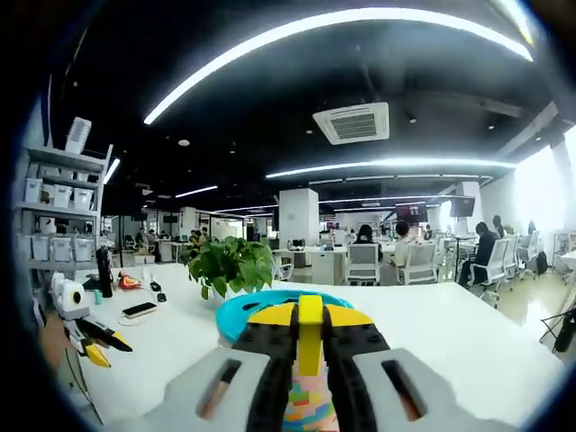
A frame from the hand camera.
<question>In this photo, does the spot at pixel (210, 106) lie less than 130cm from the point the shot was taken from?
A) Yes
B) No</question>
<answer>B</answer>
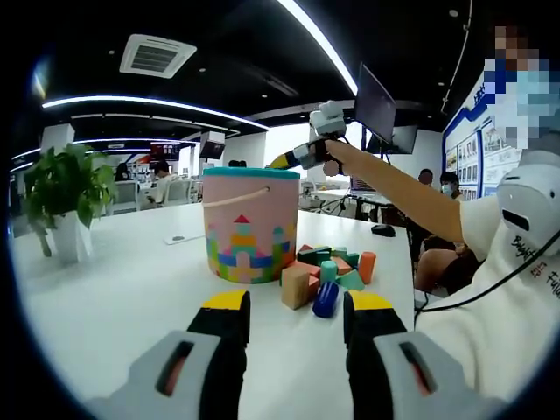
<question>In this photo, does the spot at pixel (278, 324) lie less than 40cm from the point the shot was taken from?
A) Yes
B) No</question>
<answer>A</answer>
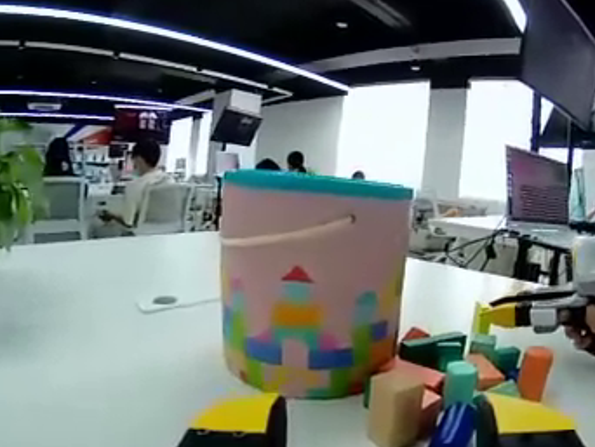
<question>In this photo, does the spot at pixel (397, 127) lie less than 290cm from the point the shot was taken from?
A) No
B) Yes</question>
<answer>A</answer>
